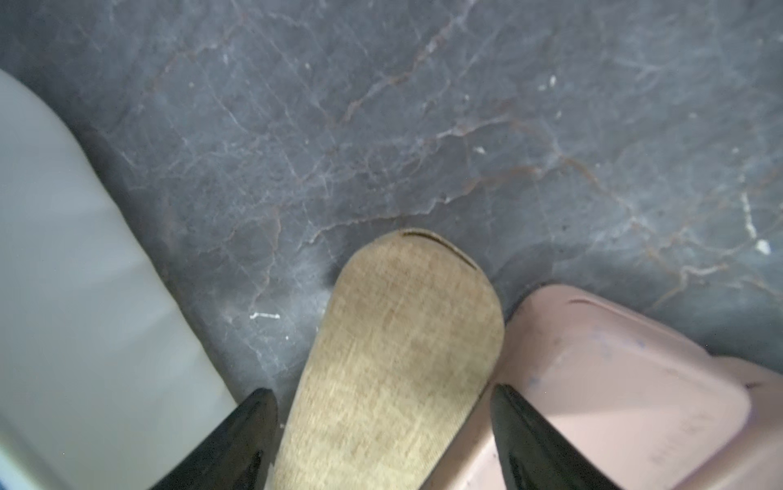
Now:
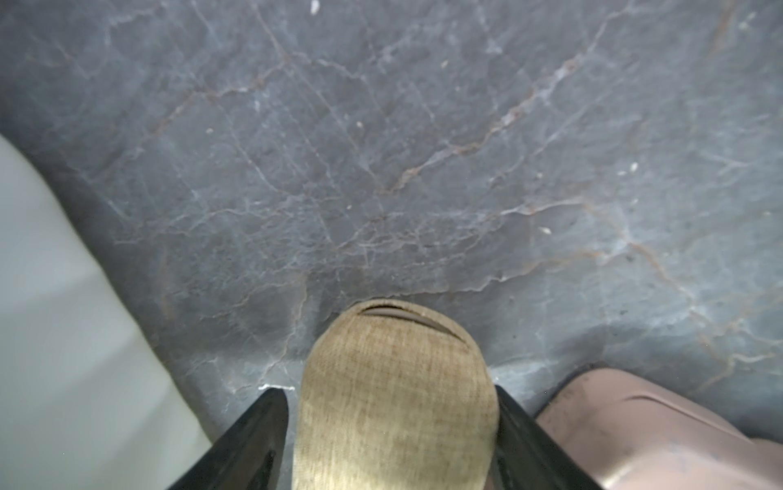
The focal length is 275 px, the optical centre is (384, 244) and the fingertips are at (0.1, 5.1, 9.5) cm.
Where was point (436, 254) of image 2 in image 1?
[385, 180]
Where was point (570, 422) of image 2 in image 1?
[519, 334]
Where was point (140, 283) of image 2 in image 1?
[150, 224]
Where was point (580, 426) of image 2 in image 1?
[525, 333]
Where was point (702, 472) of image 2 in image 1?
[626, 357]
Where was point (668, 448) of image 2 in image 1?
[591, 335]
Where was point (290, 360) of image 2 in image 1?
[273, 289]
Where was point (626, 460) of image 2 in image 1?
[556, 350]
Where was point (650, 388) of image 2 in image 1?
[591, 296]
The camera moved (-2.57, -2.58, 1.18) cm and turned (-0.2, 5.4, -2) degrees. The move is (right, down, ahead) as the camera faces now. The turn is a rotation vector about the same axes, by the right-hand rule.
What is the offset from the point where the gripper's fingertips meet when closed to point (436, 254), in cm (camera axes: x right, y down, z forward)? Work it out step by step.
Same point in image 1: (385, 180)
Lens distortion: small, but non-square pixels can throw off triangulation
Depth by eye ≈ 9.1 cm
Right of the camera = (x − centre x) × depth / focal length = (436 − 384) × 9.1 / 275 = 1.7 cm
Down from the camera = (y − centre y) × depth / focal length = (254 − 244) × 9.1 / 275 = 0.3 cm
Offset = (right, down, depth) − fingertips = (1.7, 0.3, 9.1) − (0.1, 5.1, 9.5) = (1.6, -4.8, -0.4) cm
Between the fingers? no
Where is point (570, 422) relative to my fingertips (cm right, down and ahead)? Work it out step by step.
Same point in image 1: (519, 334)
Lens distortion: small
Corrected for the turn = (519, 334) rotated by (0.2, -5.4, 2) degrees = (485, 333)
Disparity in y = 333 − 422 = -89 px
Pixels from centre = 333 − 244 = 89 px
Depth = (focal length × move down − pixels from centre × move ahead) / disparity = (275 × (-2.58) − 89 × 1.18) / (-89) = (-709.5 − 105.02) / (-89) = -814.52 / (-89) = 9.2 cm
Right of the camera ≈ 6.3 cm
Down from the camera ≈ 5.6 cm
Offset = (right, down, depth) − fingertips = (6.3, 5.6, 9.2) − (0.1, 5.1, 9.5) = (6.2, 0.5, -0.3) cm
Between the fingers? no
